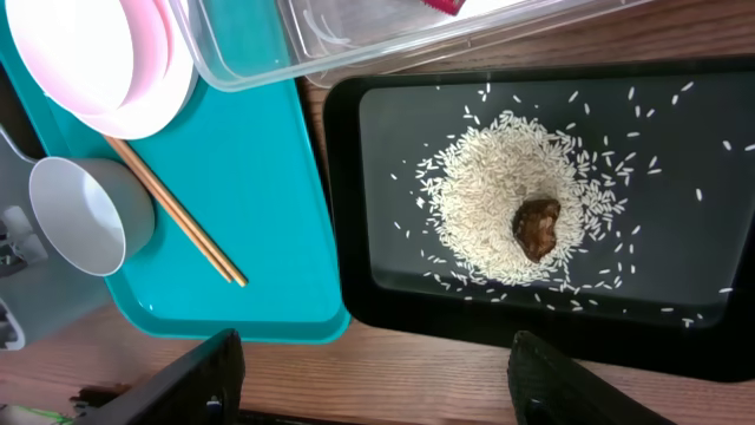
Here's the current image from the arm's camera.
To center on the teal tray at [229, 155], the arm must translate left.
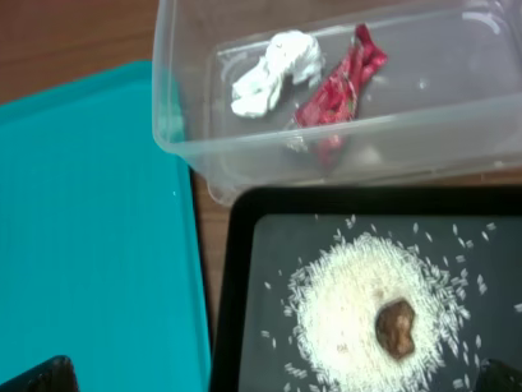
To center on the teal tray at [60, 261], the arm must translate left.
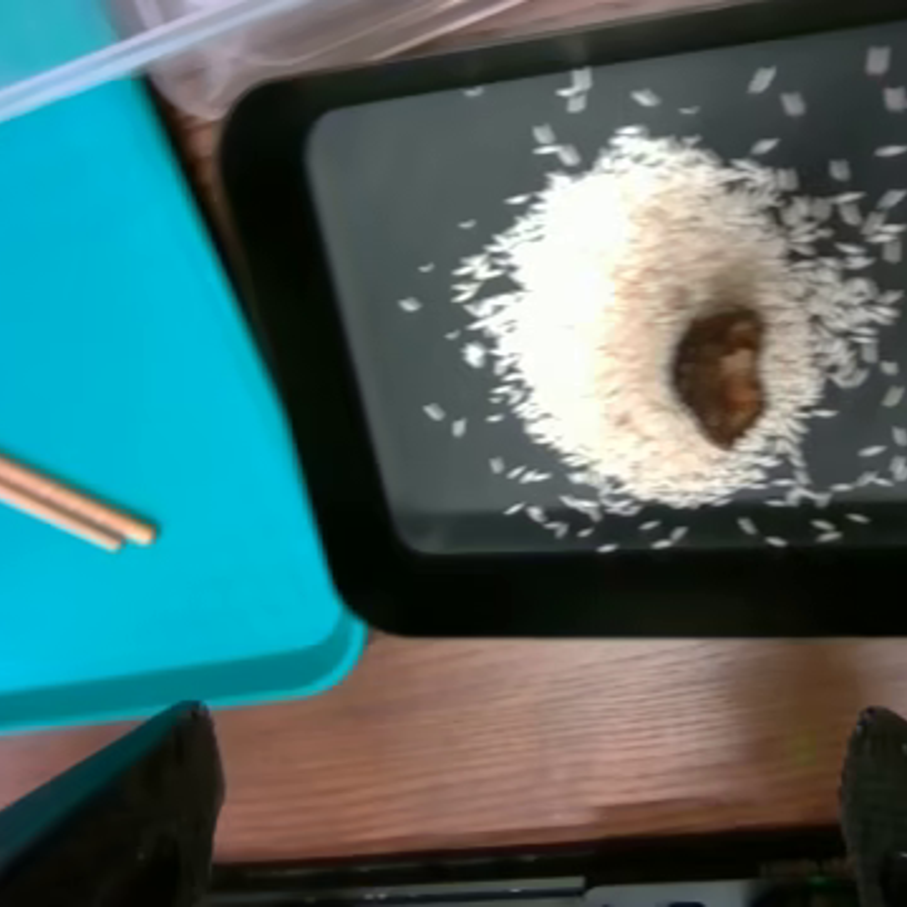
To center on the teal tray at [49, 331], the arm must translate left.
